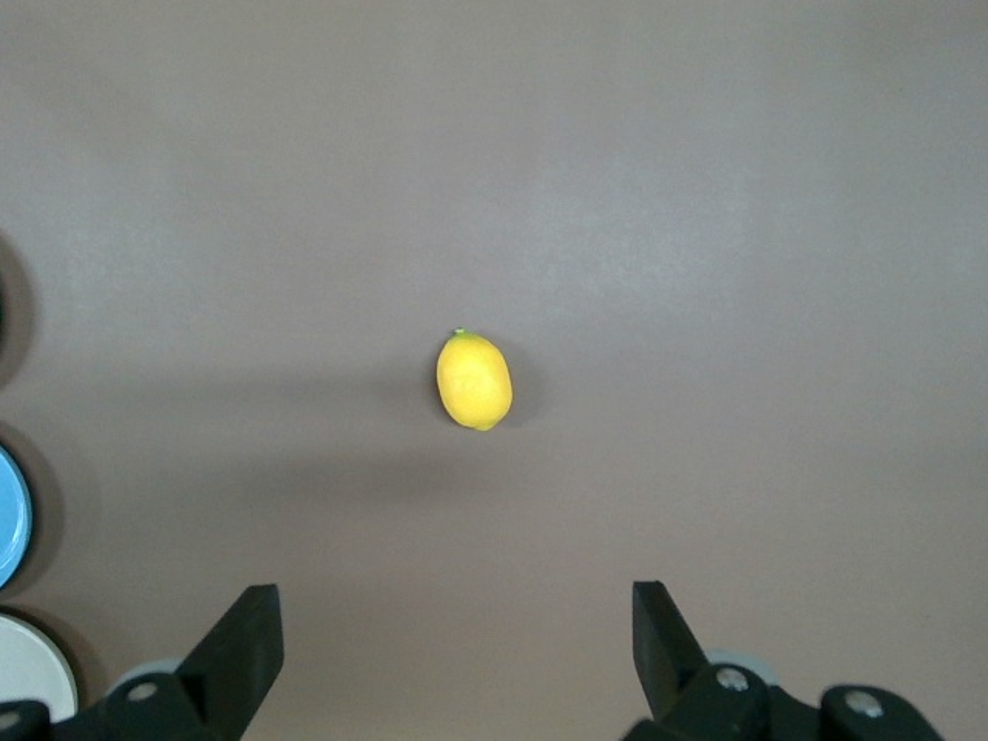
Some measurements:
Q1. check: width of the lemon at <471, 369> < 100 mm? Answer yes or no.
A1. yes

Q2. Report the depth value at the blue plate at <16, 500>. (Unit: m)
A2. 0.582 m

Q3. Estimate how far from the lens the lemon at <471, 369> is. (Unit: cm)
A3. 51.4 cm

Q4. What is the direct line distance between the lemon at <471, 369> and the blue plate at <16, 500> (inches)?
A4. 18.7 in

